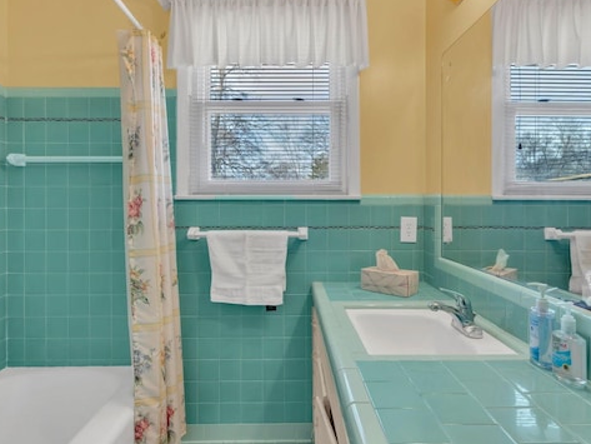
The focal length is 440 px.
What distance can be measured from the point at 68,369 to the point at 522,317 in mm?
2012

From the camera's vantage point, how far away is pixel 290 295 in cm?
216

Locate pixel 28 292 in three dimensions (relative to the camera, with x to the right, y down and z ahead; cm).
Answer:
(-129, 34, 221)

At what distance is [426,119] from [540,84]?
0.97 meters

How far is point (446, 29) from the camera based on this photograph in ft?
5.97

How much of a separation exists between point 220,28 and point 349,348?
1596 millimetres

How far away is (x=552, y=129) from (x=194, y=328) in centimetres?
176

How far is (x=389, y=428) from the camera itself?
2.46 feet

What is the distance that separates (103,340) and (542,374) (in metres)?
1.94

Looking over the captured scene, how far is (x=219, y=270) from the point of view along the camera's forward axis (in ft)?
6.79

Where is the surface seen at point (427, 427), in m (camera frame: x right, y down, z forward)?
(0.23, 0.36, 0.76)

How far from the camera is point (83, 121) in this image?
85.2 inches

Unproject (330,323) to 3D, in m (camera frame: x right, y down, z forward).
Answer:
(0.11, 0.32, 1.41)

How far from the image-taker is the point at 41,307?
2.20 m

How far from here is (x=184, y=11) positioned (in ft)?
6.73

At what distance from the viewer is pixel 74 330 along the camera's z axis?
221 cm

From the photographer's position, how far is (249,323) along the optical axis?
85.4 inches

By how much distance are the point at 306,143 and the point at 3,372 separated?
5.89 feet
